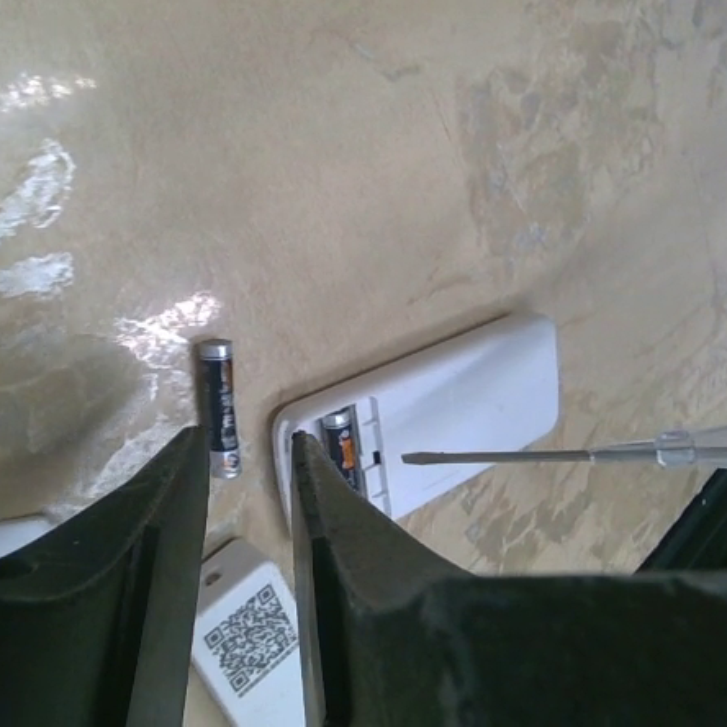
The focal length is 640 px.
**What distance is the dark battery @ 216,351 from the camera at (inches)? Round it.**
8

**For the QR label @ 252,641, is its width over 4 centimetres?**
nope

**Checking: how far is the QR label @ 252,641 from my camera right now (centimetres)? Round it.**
19

